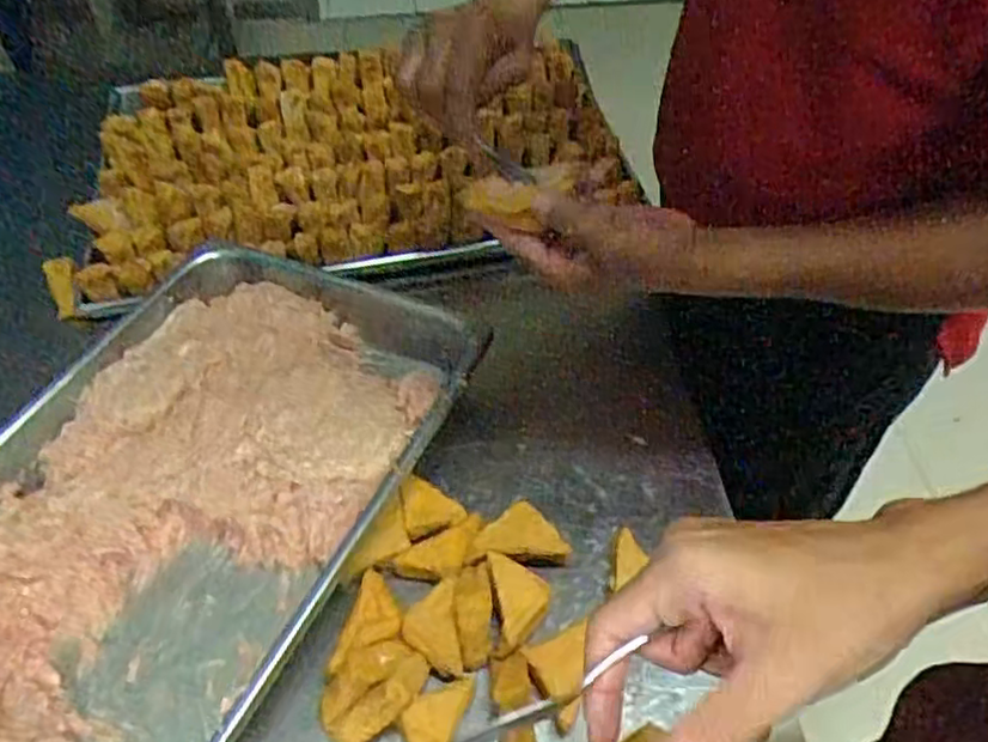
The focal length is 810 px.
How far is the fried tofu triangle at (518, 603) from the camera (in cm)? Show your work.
Endpoints: (494, 552), (507, 653)
Physical size: about 7.8 cm
Size in pixels = sqrt((507 - 494)^2 + (653 - 552)^2) = 102 px
Distance = focal length * physical size / size in pixels = 810 * 7.8 / 102 = 61.9 cm
